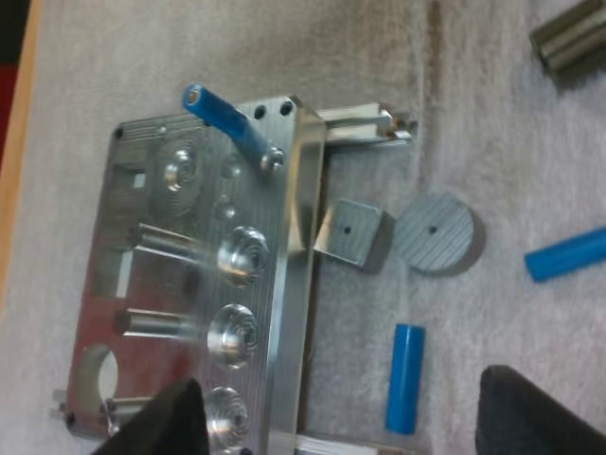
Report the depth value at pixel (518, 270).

~34.5 centimeters

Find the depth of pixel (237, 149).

~40.3 centimeters

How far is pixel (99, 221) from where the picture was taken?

~46.1 centimeters

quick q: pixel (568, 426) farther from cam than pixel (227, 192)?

no

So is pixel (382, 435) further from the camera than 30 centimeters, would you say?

yes

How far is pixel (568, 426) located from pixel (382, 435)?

~30.5 centimeters

